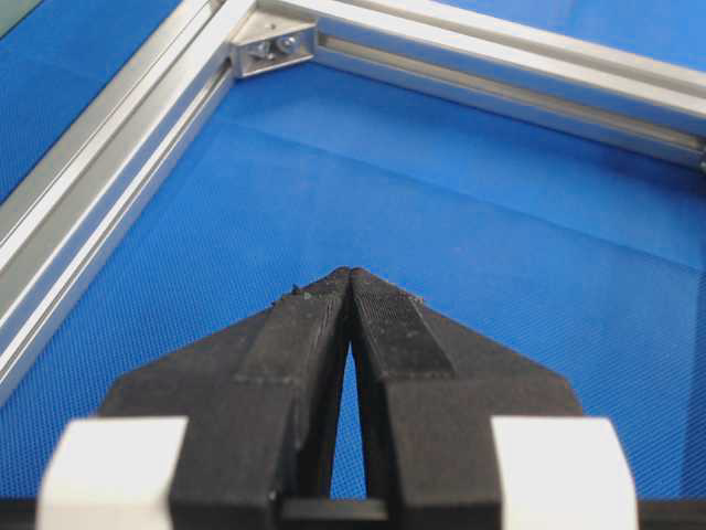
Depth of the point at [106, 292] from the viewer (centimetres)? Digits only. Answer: 24.9
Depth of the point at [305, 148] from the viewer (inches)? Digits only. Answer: 11.7
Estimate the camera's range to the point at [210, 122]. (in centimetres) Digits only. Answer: 30.6
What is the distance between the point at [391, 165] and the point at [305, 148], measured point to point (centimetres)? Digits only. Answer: 3.7
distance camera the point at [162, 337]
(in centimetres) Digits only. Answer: 23.9
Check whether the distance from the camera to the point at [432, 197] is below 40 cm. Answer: yes
